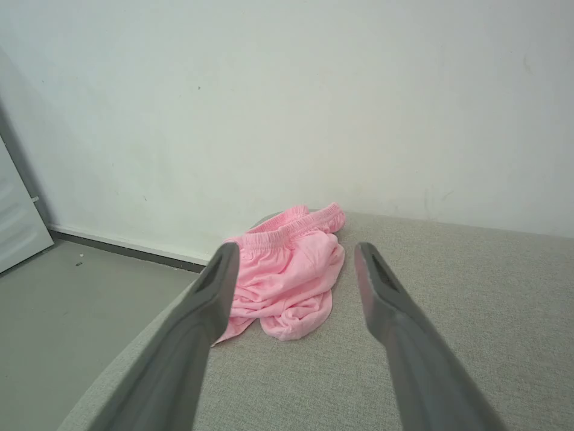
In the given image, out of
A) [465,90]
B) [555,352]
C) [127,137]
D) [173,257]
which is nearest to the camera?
[555,352]

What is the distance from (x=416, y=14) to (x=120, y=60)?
2.349 ft

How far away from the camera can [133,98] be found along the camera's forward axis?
0.817 metres

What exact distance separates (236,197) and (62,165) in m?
0.796

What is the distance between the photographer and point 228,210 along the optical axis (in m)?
0.875

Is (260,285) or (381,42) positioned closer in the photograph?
(260,285)

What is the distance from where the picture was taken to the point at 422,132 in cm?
53.5

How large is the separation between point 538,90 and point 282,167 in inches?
20.09

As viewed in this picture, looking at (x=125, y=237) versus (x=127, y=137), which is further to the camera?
(x=125, y=237)

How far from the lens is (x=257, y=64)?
24.19 inches

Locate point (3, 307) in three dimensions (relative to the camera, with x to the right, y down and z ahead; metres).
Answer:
(-1.059, 0.344, 1.134)

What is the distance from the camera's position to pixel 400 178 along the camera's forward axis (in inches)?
23.62

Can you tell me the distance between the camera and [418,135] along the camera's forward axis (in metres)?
0.542

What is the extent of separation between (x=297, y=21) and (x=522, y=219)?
1.868 ft

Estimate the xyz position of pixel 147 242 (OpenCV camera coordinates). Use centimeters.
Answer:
(-53.1, 10.4, 116.7)

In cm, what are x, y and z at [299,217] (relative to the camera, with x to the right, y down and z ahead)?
(1.6, 0.4, 39.0)

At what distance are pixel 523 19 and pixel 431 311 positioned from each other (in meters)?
0.448

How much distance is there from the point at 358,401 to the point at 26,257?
5.610 ft

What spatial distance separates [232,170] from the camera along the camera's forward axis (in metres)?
0.792

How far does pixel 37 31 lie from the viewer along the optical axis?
85.7 cm

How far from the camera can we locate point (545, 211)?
1.647ft

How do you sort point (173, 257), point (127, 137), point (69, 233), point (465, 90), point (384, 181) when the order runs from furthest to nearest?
point (69, 233) → point (173, 257) → point (127, 137) → point (384, 181) → point (465, 90)

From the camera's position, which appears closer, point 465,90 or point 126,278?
point 465,90
